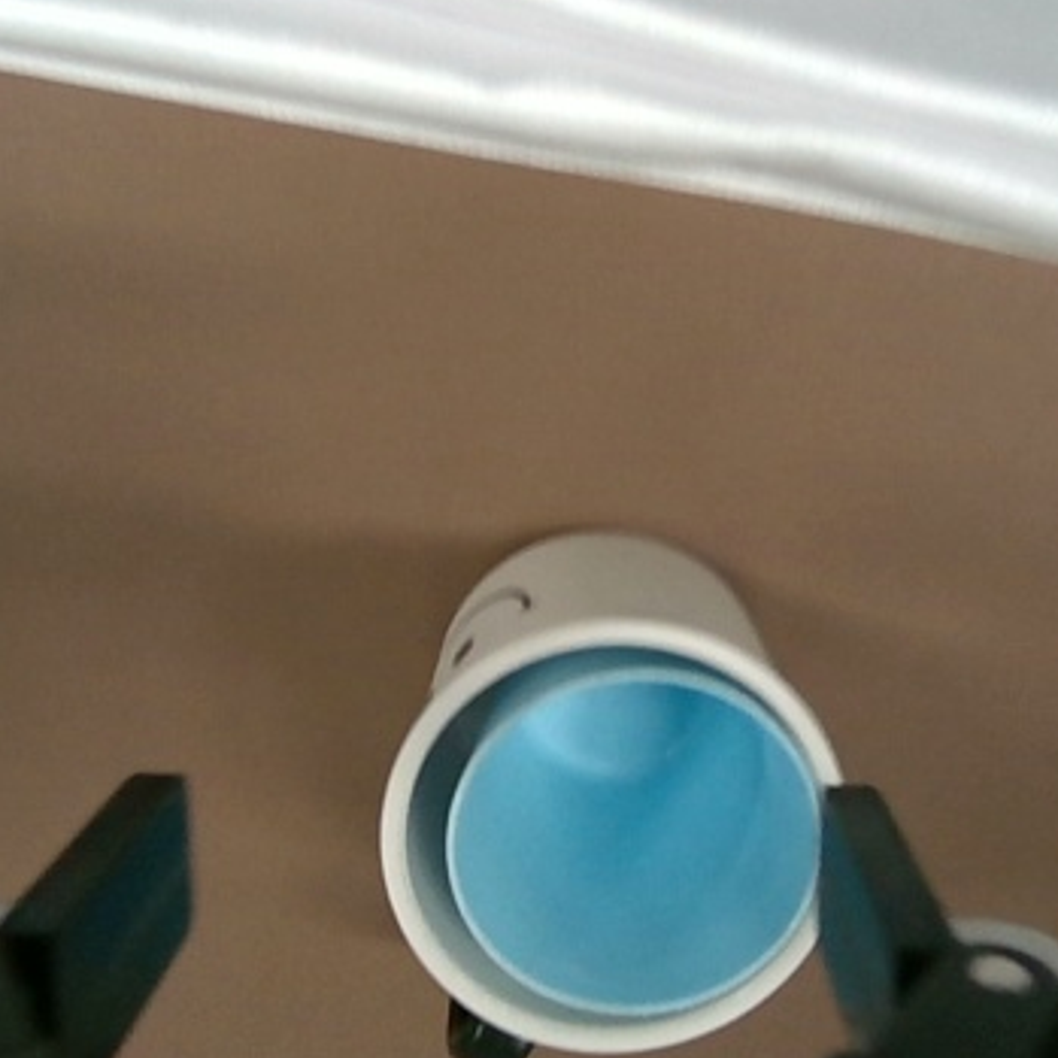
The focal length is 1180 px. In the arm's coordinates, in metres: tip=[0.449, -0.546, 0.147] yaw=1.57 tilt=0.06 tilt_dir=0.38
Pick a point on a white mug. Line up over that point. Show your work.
White mug: pixel (586, 619)
Spot straight below the gripper: (520, 653)
Gap right in the image ~ 0.013 m
Gap up in the image ~ 0.008 m
Image right, in the arm's axes = (cos(yaw), sin(yaw)) = (cos(1.57), sin(1.57)) = (0.001, 1.000)
Image up, in the arm's axes = (-sin(yaw), cos(yaw)) = (-1.000, 0.001)
Move = gap right * image right + gap up * image up = 0.013 * (0.001, 1.000) + 0.008 * (-1.000, 0.001) = (-0.008, 0.013) m
Goal = tip + move = (0.449, -0.546) + (-0.008, 0.013) = (0.441, -0.533) m
Distance to move = sqrt((-0.008)**2 + 0.013**2) = 0.015 m
Lined up already (within 0.02 m)? 0.015 < 0.02, so yes
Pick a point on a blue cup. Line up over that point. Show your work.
Blue cup: pixel (632, 850)
Spot straight below the gripper: (520, 653)
Gap right in the image ~ 0.024 m
Gap up in the image ~ -0.068 m
Image right, in the arm's axes = (cos(yaw), sin(yaw)) = (cos(1.57), sin(1.57)) = (0.001, 1.000)
Image up, in the arm's axes = (-sin(yaw), cos(yaw)) = (-1.000, 0.001)
Move = gap right * image right + gap up * image up = 0.024 * (0.001, 1.000) + (-0.068) * (-1.000, 0.001) = (0.068, 0.024) m
Goal = tip + move = (0.449, -0.546) + (0.068, 0.024) = (0.517, -0.522) m
Distance to move = sqrt(0.068**2 + 0.024**2) = 0.072 m
Lined up already (within 0.02 m)? 0.072 >= 0.02, so no
